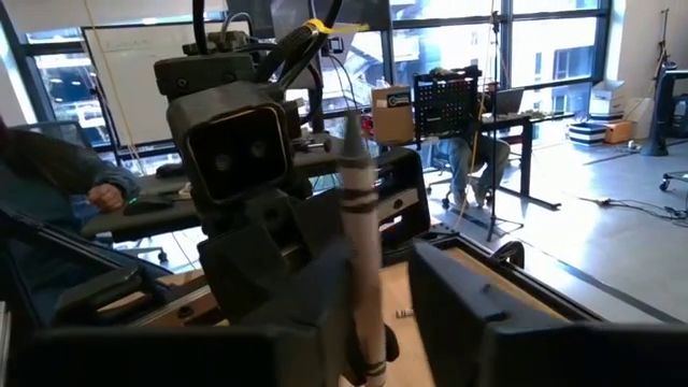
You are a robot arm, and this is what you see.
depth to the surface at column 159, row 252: 105.7 in
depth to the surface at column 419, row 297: 3.6 in
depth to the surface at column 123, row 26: 93.8 in
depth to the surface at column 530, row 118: 105.5 in
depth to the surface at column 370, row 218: 3.4 in
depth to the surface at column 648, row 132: 170.1 in
